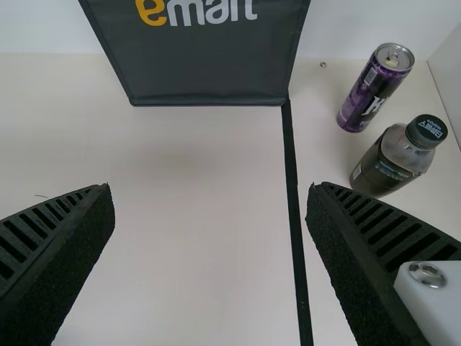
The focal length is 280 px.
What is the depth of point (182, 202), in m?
0.45
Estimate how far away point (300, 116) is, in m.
0.53
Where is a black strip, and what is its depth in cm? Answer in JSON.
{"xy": [305, 324], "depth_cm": 38.3}
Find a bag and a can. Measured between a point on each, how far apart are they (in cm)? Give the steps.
Bag: pixel (176, 52), depth ≈ 41.4 cm
Can: pixel (391, 63), depth ≈ 39.0 cm
Offset across the image ≈ 30.4 cm
Depth offset = 41.4 - 39.0 = 2.4 cm
Straight-line distance = sqrt(offset across the image^2 + depth offset^2) = sqrt(30.4^2 + 2.4^2) = 30.5 cm
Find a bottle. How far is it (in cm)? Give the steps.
Position in the image: (400, 155)
Opposite edges: (378, 138), (420, 174)
Size in pixels = sqrt((420 - 378)^2 + (174 - 138)^2) = 55 px
True size ≈ 6.8 cm
Distance = focal length * true size / size in pixels = 280 * 6.8 / 55 = 34.6 cm
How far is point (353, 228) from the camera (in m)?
0.08
